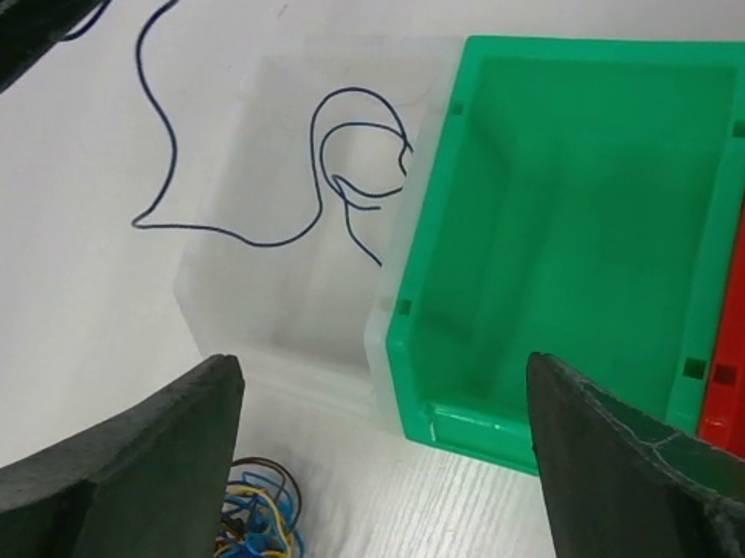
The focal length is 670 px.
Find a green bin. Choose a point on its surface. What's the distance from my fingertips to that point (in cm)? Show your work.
Where the fingertips would meet: pixel (378, 366), depth ≈ 15.0 cm
Green bin: pixel (570, 253), depth ≈ 33.5 cm
Ahead = object depth - fingertip depth = 33.5 - 15.0 = 18.5 cm
Right of the fingertips ≈ 9.4 cm
Down from the fingertips ≈ -3.5 cm
Distance = √(ahead² + right² + down²) = √(18.5² + 9.4² + (-3.5)²) = 21.0 cm
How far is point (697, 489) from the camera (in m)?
0.075
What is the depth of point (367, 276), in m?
0.378
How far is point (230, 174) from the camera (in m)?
0.342
